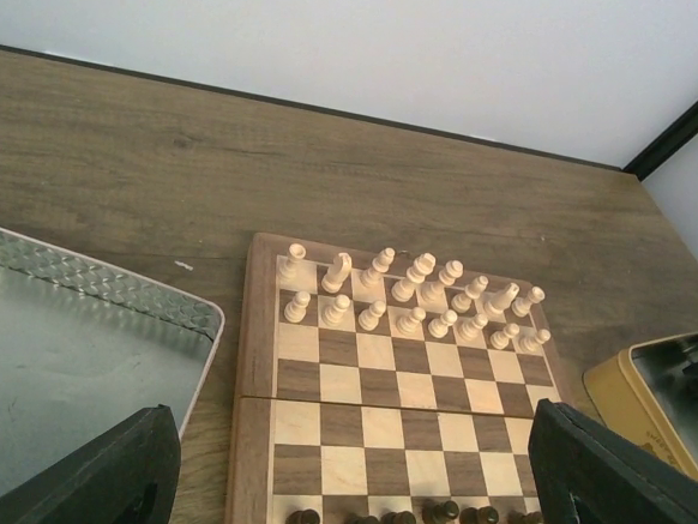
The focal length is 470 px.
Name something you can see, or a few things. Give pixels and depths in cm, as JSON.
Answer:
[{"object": "silver tin", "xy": [84, 330], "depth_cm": 31.6}]

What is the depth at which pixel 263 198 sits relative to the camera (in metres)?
0.451

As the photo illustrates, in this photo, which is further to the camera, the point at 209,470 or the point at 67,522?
the point at 209,470

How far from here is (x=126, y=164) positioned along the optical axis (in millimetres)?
415

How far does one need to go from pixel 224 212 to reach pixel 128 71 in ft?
0.740

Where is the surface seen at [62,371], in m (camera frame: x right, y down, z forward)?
(-0.182, 0.069, 0.297)

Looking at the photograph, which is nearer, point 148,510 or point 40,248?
point 148,510

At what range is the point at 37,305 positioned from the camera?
1.033 feet

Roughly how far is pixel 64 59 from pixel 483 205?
19.19 inches

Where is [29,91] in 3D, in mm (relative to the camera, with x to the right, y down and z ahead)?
(-291, -155, 424)

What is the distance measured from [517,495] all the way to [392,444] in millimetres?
101

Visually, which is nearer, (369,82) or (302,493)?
(302,493)

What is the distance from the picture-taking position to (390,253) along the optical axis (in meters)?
0.377

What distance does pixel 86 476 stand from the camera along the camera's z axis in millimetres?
65

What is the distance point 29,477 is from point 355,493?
188 mm

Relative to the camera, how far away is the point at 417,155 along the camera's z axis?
588 mm

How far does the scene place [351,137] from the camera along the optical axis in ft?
1.839

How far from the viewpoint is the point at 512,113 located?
680 millimetres
